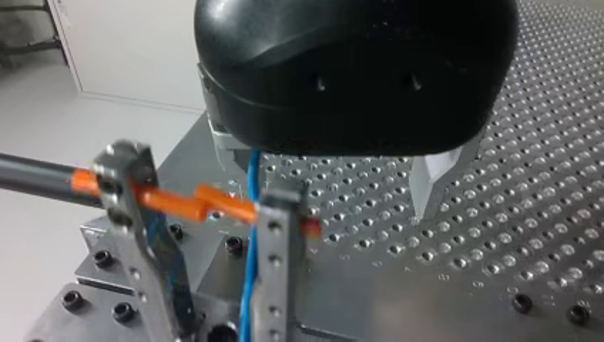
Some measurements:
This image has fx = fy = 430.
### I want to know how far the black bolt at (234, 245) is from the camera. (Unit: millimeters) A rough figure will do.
Approx. 267 mm

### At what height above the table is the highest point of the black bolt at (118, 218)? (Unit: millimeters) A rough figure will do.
Approx. 160 mm

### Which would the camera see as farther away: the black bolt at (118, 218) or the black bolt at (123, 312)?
The black bolt at (123, 312)

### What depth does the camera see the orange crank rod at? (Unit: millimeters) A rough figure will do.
Approx. 67 mm

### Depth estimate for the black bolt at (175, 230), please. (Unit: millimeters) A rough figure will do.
Approx. 281 mm

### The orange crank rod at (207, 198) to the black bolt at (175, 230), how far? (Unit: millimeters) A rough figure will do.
Approx. 226 mm

